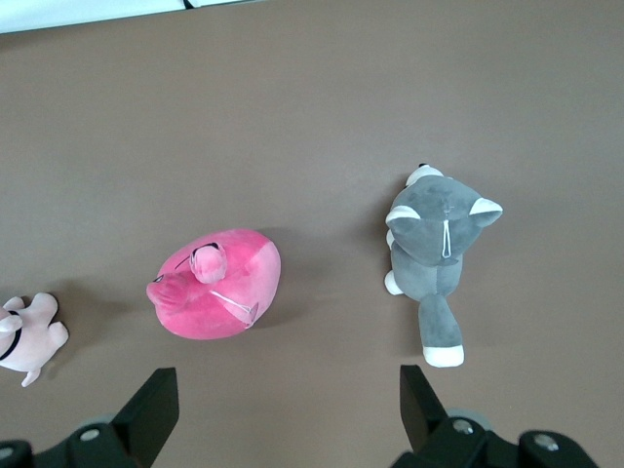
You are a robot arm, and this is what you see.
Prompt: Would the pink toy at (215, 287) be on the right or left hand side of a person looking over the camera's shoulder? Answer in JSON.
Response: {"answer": "left"}

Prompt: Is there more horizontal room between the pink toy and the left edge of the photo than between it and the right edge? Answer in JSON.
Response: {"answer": "no"}

